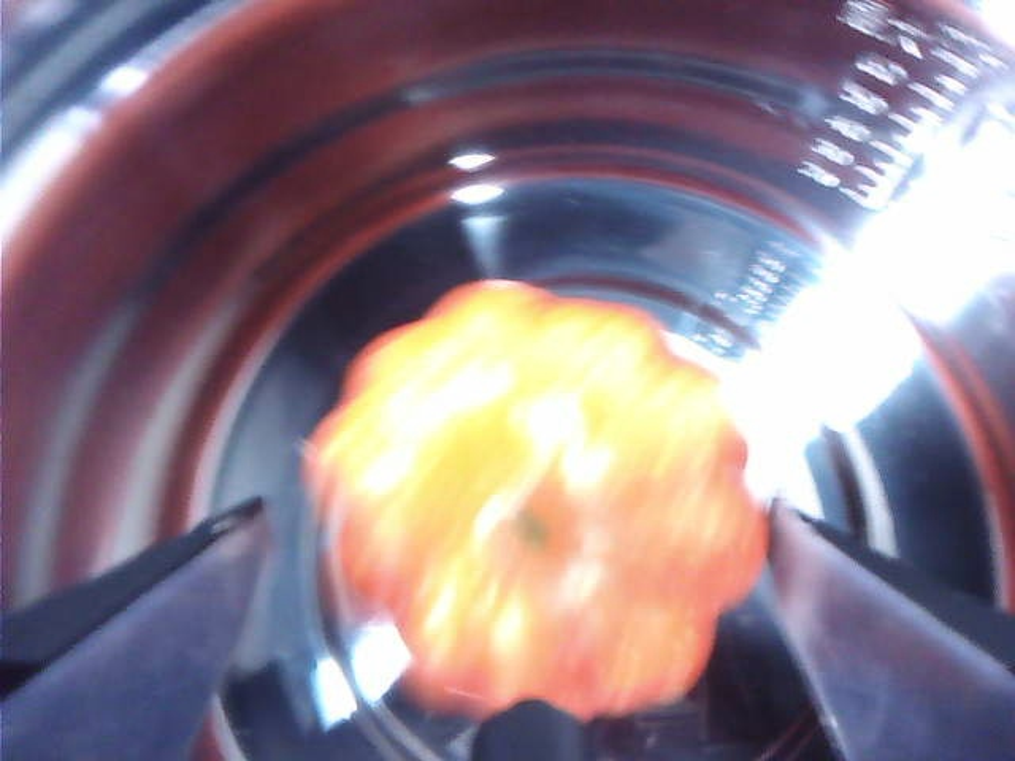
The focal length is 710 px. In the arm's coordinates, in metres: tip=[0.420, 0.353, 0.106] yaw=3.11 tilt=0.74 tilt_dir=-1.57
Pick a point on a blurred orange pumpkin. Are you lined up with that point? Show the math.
Blurred orange pumpkin: at (540, 508)
Where the gripper would land, going straight down: (519, 516)
Error right in the picture ~ 0.004 m
Error up in the picture ~ -0.003 m
Picture right, in the arm's axes = (cos(yaw), sin(yaw)) = (cos(3.11), sin(3.11)) = (-1.000, 0.032)
Picture up, in the arm's axes = (-sin(yaw), cos(yaw)) = (-0.032, -1.000)
Move = error right * picture right + error up * picture up = 0.004 * (-1.000, 0.032) + (-0.003) * (-0.032, -1.000) = (-0.004, 0.003) m
Goal = tip + move = (0.420, 0.353) + (-0.004, 0.003) = (0.416, 0.356) m
Distance to move = sqrt((-0.004)**2 + 0.003**2) = 0.005 m
Lined up (within 0.02 m)? 0.005 < 0.02, so yes
